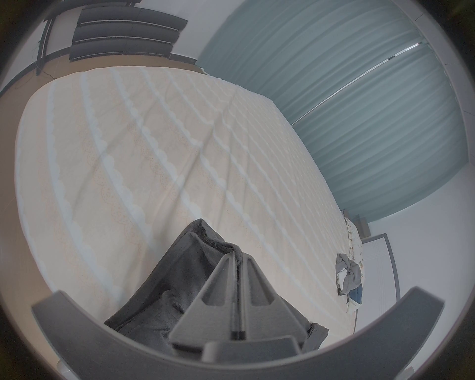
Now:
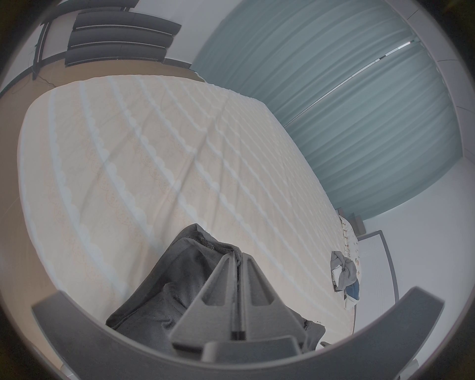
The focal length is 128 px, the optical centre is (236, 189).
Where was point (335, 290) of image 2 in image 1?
[339, 294]
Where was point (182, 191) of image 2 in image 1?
[185, 187]
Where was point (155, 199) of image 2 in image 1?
[155, 195]
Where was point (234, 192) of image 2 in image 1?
[242, 190]
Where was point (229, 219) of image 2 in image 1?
[236, 219]
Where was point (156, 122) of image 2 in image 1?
[160, 113]
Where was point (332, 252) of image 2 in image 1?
[338, 255]
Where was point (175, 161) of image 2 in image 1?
[179, 155]
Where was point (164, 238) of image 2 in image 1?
[164, 240]
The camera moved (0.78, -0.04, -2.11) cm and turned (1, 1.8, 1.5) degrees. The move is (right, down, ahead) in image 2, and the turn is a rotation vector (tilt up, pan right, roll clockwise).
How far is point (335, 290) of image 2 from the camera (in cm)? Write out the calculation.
In image 1: (339, 294)
Lens distortion: too large to triangulate
Depth by eye ≈ 46.3 cm
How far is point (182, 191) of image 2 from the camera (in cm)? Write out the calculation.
In image 1: (185, 187)
Lens distortion: small
Without the rotation = (185, 187) rotated by (-1, -1.8, -1.5) degrees = (180, 191)
Disparity in x = 180 - 182 = -2 px, too small to triangulate
Depth by eye ≈ 21.2 cm
